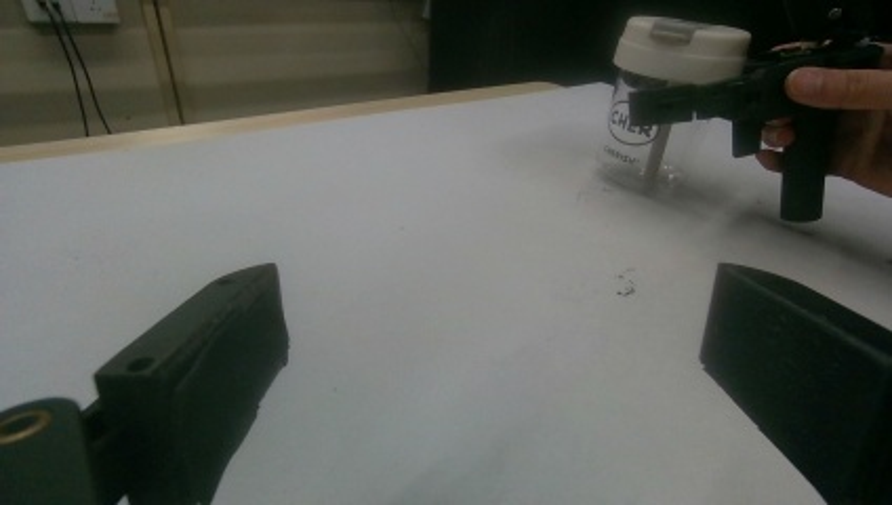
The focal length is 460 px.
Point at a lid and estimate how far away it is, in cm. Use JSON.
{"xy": [670, 49], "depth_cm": 28.4}
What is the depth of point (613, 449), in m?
0.160
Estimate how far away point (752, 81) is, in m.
0.256
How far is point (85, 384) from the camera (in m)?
0.159
